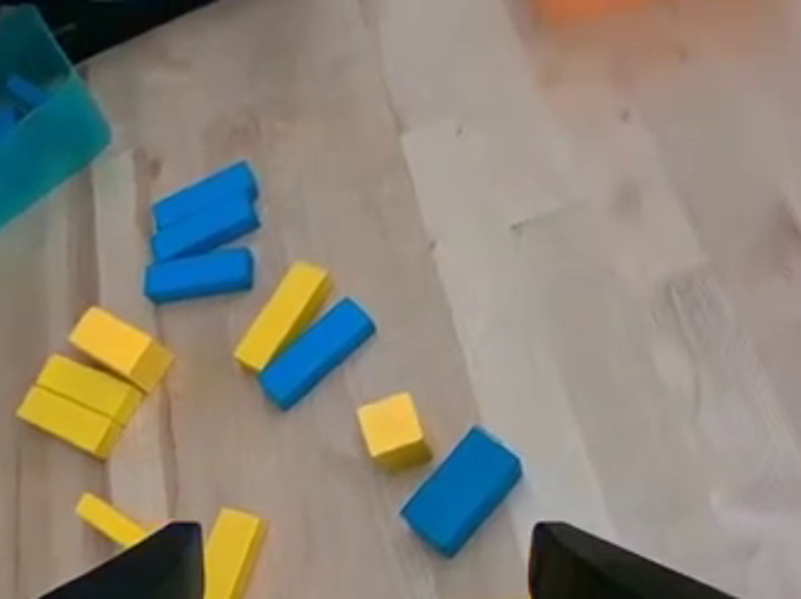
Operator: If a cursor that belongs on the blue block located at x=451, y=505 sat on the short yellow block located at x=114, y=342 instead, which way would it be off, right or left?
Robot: Left
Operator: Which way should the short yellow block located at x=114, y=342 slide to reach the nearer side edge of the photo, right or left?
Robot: Left
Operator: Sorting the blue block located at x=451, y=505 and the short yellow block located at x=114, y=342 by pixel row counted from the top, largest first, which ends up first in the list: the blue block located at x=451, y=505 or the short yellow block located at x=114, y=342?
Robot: The blue block
